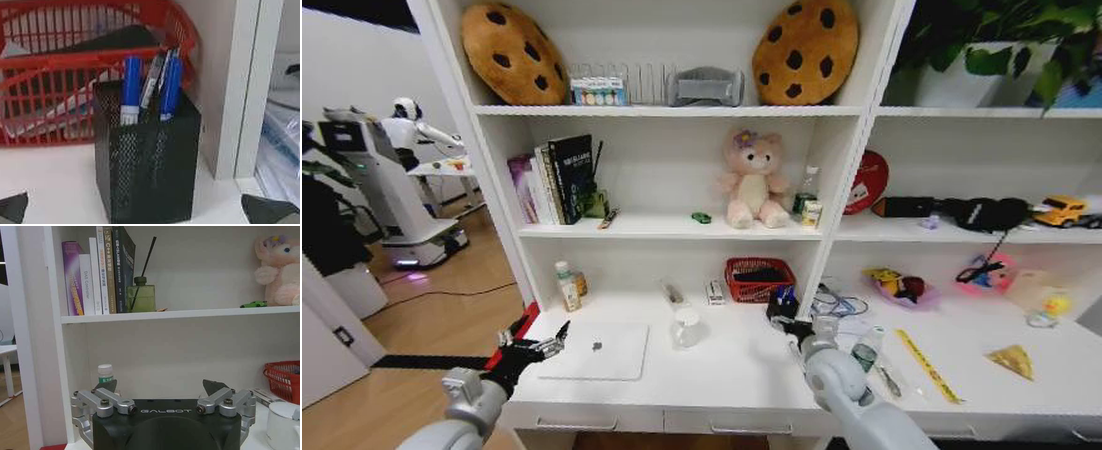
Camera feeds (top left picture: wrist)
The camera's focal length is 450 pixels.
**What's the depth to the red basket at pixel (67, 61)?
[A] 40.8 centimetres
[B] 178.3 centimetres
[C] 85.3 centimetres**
A

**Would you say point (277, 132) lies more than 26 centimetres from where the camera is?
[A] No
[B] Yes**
B

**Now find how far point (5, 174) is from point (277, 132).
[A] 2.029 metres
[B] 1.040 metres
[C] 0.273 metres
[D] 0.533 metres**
C

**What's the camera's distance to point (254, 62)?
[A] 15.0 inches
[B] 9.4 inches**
A

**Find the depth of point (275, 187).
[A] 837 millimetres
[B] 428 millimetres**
B

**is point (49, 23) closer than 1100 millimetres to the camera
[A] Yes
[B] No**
A

